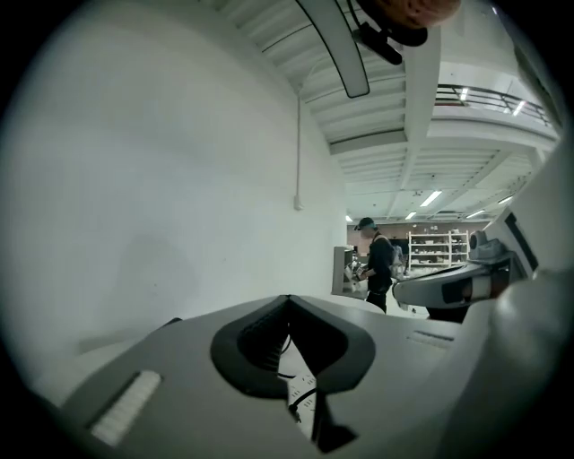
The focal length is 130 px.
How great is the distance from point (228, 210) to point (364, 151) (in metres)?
2.208

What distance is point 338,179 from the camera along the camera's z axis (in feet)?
7.461

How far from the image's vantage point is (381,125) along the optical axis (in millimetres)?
1346

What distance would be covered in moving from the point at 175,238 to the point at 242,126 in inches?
23.00

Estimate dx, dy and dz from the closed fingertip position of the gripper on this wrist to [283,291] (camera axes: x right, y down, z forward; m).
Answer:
(-0.022, 0.351, 0.683)

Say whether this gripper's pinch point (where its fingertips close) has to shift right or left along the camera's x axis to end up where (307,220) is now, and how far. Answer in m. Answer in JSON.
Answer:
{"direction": "right", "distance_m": 0.166}

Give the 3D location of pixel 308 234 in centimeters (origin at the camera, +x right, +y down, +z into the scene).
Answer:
(19.2, 5.9, 112.0)

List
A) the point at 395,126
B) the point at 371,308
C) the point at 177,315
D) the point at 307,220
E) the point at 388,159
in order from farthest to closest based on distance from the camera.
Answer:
the point at 388,159
the point at 395,126
the point at 307,220
the point at 371,308
the point at 177,315

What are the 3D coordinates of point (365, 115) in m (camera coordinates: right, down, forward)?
(1.010, -1.434, 1.263)

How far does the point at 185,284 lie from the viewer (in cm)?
35.4

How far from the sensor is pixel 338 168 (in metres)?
2.382

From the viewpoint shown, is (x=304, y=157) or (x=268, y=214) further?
(x=304, y=157)

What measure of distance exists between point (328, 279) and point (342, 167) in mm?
2179

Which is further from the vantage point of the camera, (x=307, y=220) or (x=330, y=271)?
(x=330, y=271)

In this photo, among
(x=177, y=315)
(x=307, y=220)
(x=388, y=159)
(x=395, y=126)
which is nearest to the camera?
(x=177, y=315)

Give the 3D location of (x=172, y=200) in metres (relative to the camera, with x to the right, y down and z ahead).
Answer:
(-0.348, -0.083, 0.336)

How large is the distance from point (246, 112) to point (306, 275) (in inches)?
46.50

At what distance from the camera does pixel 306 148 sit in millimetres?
1154

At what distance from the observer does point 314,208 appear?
1.237 meters

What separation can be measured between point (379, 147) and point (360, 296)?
6.903 ft

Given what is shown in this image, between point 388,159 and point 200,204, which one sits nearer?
point 200,204

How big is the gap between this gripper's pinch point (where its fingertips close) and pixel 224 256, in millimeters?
454

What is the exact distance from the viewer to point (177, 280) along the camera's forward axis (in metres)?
0.334

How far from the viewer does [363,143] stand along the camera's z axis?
163.5 cm

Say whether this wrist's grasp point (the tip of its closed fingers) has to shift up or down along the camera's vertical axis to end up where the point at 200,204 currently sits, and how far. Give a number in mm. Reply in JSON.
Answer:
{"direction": "up", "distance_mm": 131}

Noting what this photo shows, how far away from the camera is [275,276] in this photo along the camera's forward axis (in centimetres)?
73.9

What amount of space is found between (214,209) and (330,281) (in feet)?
5.479
